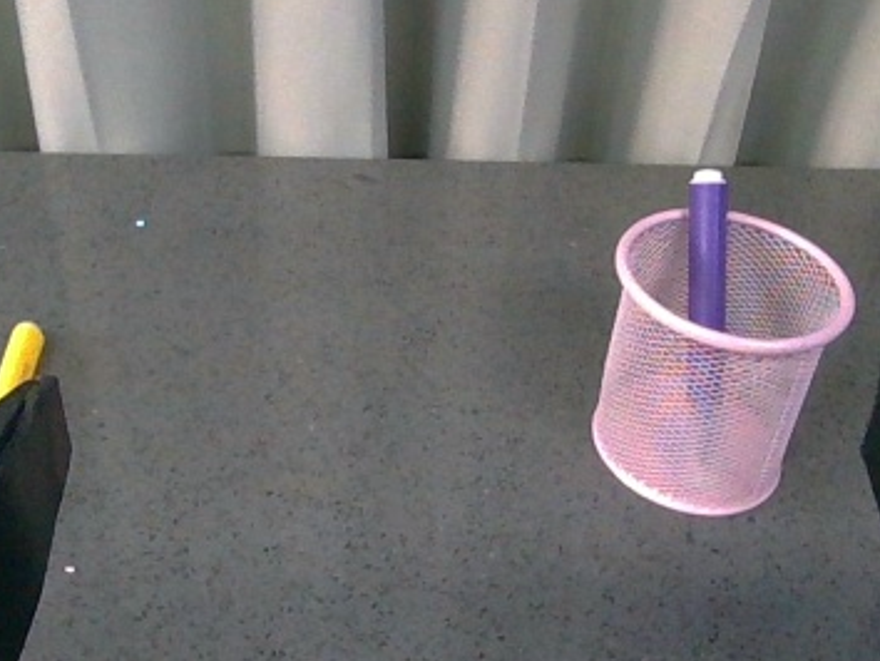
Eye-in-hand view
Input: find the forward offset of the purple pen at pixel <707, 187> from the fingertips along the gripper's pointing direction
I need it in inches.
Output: 11.0
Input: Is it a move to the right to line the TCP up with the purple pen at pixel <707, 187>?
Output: Yes.
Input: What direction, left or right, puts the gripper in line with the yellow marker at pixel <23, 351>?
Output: left
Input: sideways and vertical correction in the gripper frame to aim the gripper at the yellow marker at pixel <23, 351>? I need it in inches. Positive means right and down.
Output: (-6.6, 8.8)
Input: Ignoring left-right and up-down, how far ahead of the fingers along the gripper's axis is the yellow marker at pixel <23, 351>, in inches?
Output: 11.5
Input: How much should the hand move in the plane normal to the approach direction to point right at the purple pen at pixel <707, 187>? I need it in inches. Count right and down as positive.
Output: (5.2, 5.1)
